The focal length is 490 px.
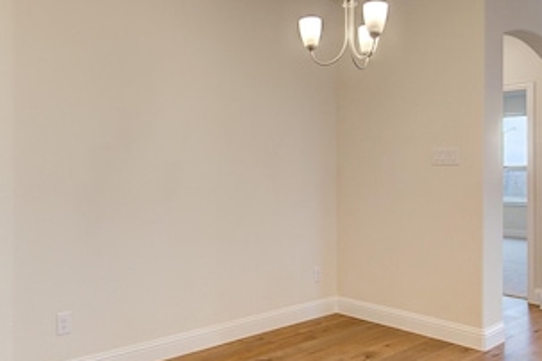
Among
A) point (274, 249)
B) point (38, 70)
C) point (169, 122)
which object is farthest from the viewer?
point (274, 249)

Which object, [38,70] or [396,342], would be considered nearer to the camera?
[38,70]

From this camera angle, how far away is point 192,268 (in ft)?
10.9

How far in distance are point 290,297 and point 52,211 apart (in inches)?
77.7

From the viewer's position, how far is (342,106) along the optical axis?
166 inches

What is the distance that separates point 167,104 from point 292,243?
1.51m

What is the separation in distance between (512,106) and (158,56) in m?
7.01

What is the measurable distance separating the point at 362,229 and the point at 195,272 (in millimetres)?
1480

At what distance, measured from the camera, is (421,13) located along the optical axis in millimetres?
3644

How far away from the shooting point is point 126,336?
303cm

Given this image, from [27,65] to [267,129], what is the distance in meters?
1.71

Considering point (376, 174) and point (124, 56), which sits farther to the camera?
point (376, 174)

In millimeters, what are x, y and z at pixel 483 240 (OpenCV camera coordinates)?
(1430, 398, 3333)

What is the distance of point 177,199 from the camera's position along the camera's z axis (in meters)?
3.23

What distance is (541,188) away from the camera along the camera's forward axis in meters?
4.49

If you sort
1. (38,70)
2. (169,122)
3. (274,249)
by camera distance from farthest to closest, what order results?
(274,249) > (169,122) > (38,70)

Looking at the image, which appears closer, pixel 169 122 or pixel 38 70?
pixel 38 70

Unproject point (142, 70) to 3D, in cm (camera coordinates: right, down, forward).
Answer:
(-80, -68, 303)

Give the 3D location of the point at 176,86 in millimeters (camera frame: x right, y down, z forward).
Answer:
(-617, -614, 3190)

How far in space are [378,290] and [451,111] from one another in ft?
4.97

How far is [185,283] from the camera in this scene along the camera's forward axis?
3288 millimetres

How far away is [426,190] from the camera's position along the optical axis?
3645 mm

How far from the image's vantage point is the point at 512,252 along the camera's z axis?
716cm
